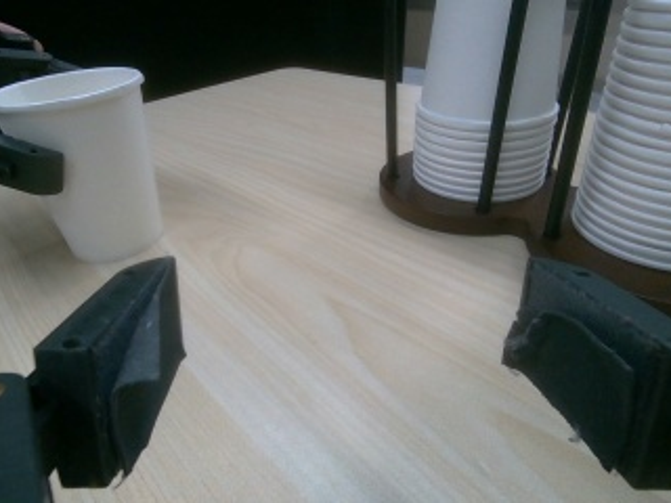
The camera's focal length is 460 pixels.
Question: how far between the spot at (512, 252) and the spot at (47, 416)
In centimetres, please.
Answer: 21.6 centimetres

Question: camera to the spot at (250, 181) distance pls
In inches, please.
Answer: 12.7 inches

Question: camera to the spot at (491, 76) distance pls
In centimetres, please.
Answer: 22.1 centimetres

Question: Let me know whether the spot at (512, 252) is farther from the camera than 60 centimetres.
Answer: no

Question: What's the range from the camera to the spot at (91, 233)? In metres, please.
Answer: 0.234 metres

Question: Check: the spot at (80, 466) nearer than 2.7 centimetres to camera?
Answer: no

